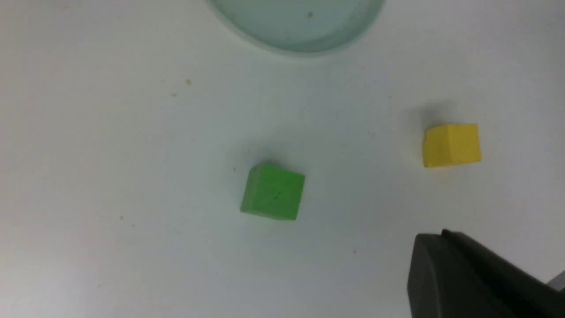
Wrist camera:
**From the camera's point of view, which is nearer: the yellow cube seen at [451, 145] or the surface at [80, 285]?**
the surface at [80, 285]

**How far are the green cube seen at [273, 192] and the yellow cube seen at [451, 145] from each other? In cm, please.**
about 17.0 centimetres

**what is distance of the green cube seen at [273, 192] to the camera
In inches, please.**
about 11.2 inches

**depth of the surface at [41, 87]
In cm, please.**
about 27.6 centimetres

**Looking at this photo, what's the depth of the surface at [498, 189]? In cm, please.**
about 40.6 centimetres

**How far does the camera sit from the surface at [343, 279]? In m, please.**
about 0.332 metres

